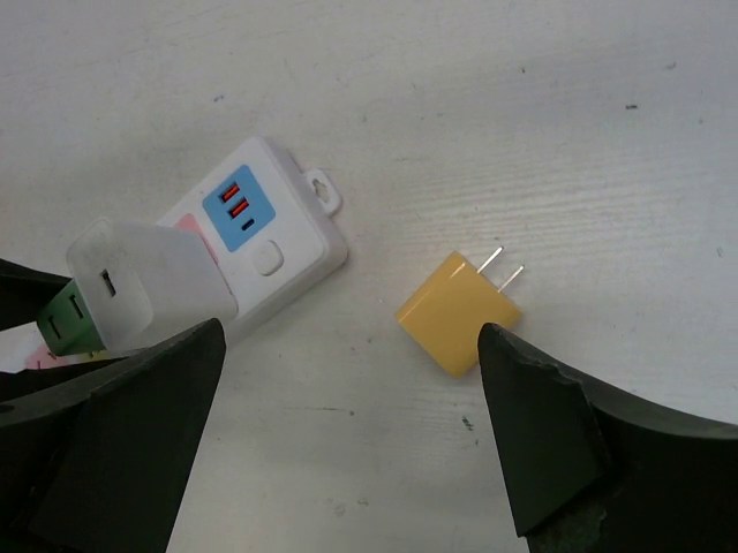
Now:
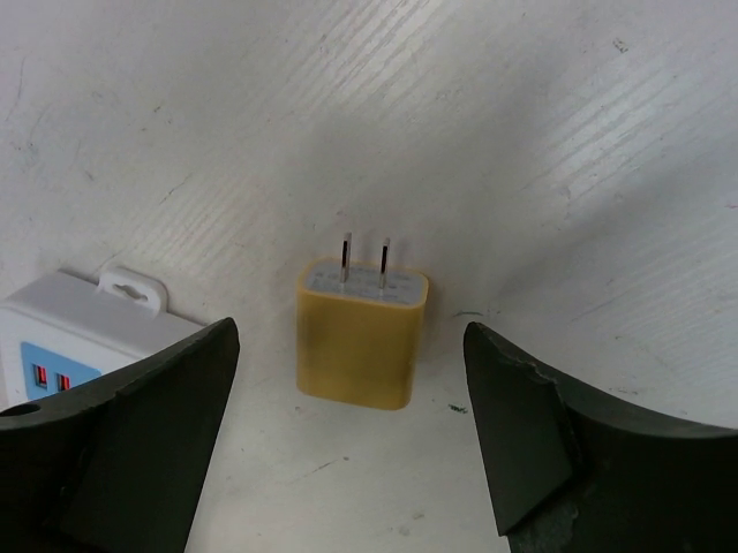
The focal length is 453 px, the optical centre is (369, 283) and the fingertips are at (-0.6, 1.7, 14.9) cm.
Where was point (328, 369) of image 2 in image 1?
[431, 314]
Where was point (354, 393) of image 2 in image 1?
[434, 343]
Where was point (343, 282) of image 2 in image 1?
[483, 266]
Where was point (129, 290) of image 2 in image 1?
[320, 189]
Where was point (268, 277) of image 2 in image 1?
[419, 245]
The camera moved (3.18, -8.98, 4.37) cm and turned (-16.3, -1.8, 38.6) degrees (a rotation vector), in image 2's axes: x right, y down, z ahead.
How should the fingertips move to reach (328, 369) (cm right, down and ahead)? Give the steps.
Same point in image 1: (431, 314)
Lens distortion: small
Without the rotation = (431, 314) rotated by (16.3, 1.8, -38.6) degrees = (410, 140)
Disparity in y = 140 − 369 = -229 px
Pixels from centre = 140 − 283 = -143 px
Depth = (focal length × move down − pixels from centre × move ahead) ÷ disparity = (453 × (-8.98) − (-143) × 4.37) ÷ (-229) = (-4067.94 − (-624.91)) ÷ (-229) = -3443.03 ÷ (-229) = 15.0 cm
Right of the camera = (x − centre x) × depth ÷ focal length = (328 − 369) × 15.0 ÷ 453 = -1.4 cm
Down from the camera = (y − centre y) × depth ÷ focal length = (369 − 283) × 15.0 ÷ 453 = 2.8 cm
From the fingertips = (right, down, depth) − fingertips = (-1.4, 2.8, 15.0) − (-0.6, 1.7, 14.9) = (-0.8, 1.1, 0.1) cm
Between the fingers? yes
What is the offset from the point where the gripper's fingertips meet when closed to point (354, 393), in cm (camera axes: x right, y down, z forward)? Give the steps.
Same point in image 1: (434, 343)
Lens distortion: small
Without the rotation = (434, 343) rotated by (16.3, 1.8, -38.6) degrees = (430, 163)
Disparity in y = 163 − 393 = -230 px
Pixels from centre = 163 − 283 = -120 px
Depth = (focal length × move down − pixels from centre × move ahead) ÷ disparity = (453 × (-8.98) − (-120) × 4.37) ÷ (-230) = (-4067.94 − (-524.4)) ÷ (-230) = -3543.54 ÷ (-230) = 15.4 cm
Right of the camera = (x − centre x) × depth ÷ focal length = (354 − 369) × 15.4 ÷ 453 = -0.5 cm
Down from the camera = (y − centre y) × depth ÷ focal length = (393 − 283) × 15.4 ÷ 453 = 3.7 cm
From the fingertips = (right, down, depth) − fingertips = (-0.5, 3.7, 15.4) − (-0.6, 1.7, 14.9) = (0.1, 2.0, 0.5) cm
Between the fingers? maybe
